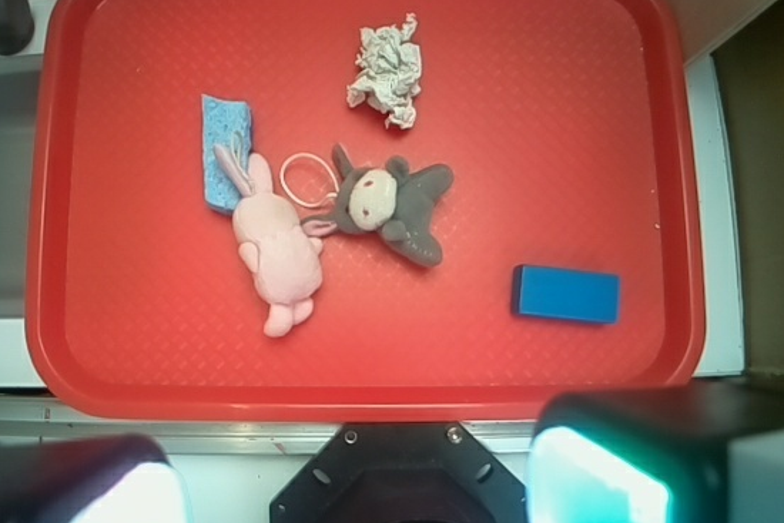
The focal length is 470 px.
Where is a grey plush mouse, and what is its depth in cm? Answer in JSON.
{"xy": [395, 205], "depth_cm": 25.4}
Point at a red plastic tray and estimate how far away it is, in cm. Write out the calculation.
Position in the image: (101, 361)
Opposite edges: (33, 185), (693, 185)
Span in the image = 693 − 33 = 660 px
Actual span ≈ 40.3 cm
Distance from the camera = focal length × actual span ÷ span in the image = 470 × 40.3 ÷ 660 = 28.7 cm
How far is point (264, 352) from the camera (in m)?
0.281
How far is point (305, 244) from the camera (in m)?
0.260
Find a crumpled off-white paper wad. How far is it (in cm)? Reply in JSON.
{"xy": [389, 71], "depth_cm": 27.3}
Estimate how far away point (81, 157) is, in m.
0.287
